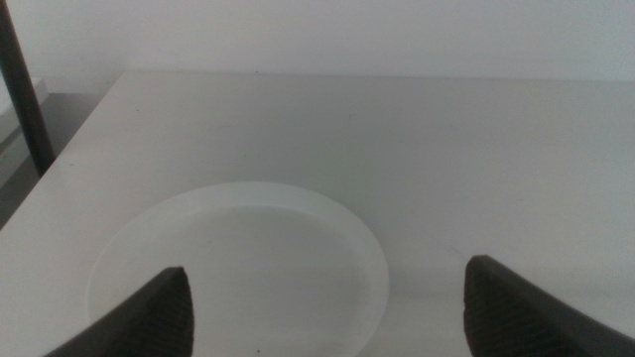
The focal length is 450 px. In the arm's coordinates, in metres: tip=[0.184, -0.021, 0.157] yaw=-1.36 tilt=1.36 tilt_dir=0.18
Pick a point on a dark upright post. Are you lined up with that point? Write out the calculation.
Dark upright post: pixel (24, 94)
Going straight down, the gripper lands: below the image
Error right in the image ≈ -0.244 m
Error up in the image ≈ 0.280 m
Image right, in the arm's axes = (cos(yaw), sin(yaw)) = (cos(-1.36), sin(-1.36)) = (0.209, -0.978)
Image up, in the arm's axes = (-sin(yaw), cos(yaw)) = (0.978, 0.209)
Move = error right · image right + error up · image up = -0.244 · (0.209, -0.978) + 0.280 · (0.978, 0.209) = (0.223, 0.297) m
New position = tip + move = (0.184, -0.021) + (0.223, 0.297) = (0.407, 0.276) m
Length of the move = √(0.223² + 0.297²) = 0.371 m
Lined up (within 0.02 m)? 0.371 ≥ 0.02, so no
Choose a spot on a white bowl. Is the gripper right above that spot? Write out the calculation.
White bowl: pixel (238, 268)
Going straight down, the gripper lands: below the image
Error right in the image ≈ -0.046 m
Error up in the image ≈ 0.153 m
Image right, in the arm's axes = (cos(yaw), sin(yaw)) = (cos(-1.36), sin(-1.36)) = (0.209, -0.978)
Image up, in the arm's axes = (-sin(yaw), cos(yaw)) = (0.978, 0.209)
Move = error right · image right + error up · image up = -0.046 · (0.209, -0.978) + 0.153 · (0.978, 0.209) = (0.140, 0.077) m
New position = tip + move = (0.184, -0.021) + (0.140, 0.077) = (0.324, 0.056) m
Length of the move = √(0.140² + 0.077²) = 0.160 m
Lined up (within 0.02 m)? 0.160 ≥ 0.02, so no
